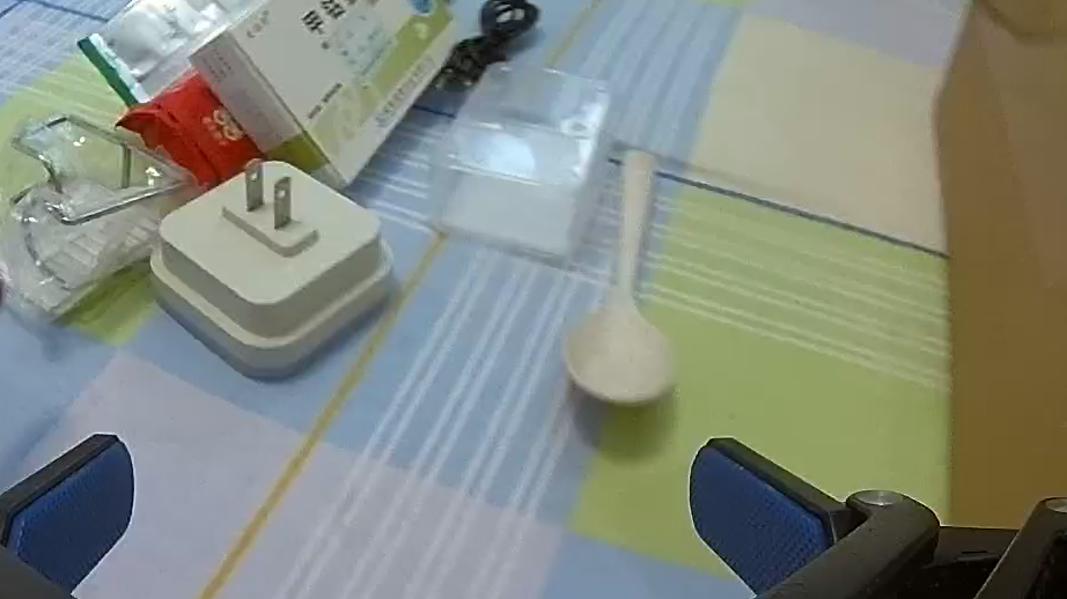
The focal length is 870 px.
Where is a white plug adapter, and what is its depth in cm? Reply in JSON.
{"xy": [269, 264], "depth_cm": 25.7}
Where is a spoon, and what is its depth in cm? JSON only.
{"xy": [616, 353], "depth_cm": 26.2}
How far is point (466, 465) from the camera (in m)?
0.239
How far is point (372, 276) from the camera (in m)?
0.274
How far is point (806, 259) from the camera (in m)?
0.309
